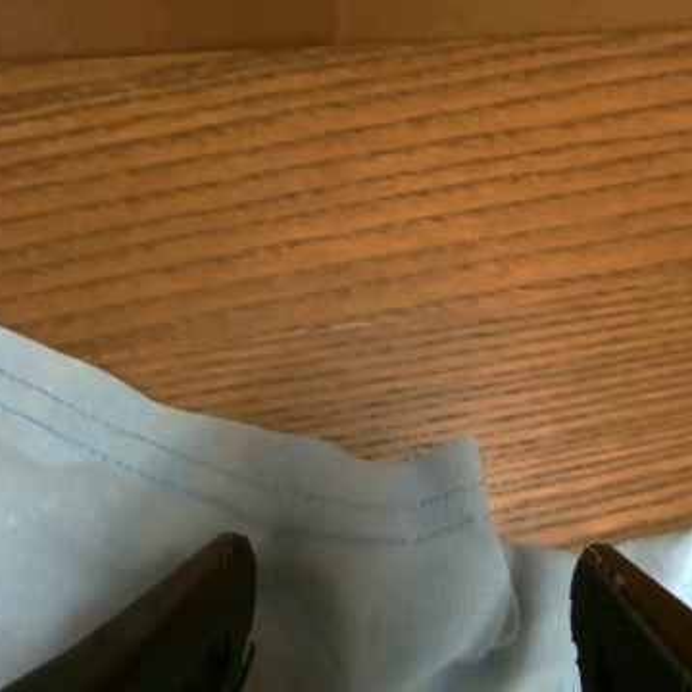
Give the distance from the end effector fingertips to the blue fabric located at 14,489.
That's about 87 mm.

